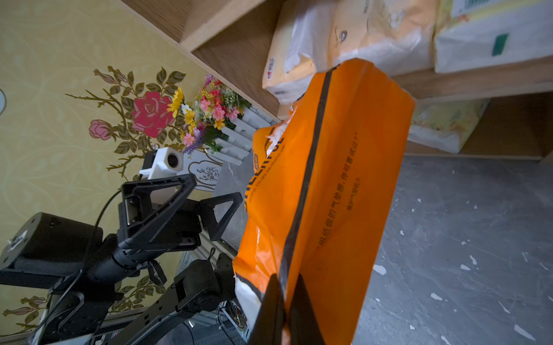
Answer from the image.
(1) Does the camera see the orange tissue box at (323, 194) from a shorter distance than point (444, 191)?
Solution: yes
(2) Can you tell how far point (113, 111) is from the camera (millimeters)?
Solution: 504 millimeters
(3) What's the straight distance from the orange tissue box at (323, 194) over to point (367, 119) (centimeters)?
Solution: 5 centimeters
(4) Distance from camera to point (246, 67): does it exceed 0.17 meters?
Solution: yes
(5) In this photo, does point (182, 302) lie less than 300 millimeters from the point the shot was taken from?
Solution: no
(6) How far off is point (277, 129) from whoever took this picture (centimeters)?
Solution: 14 centimeters
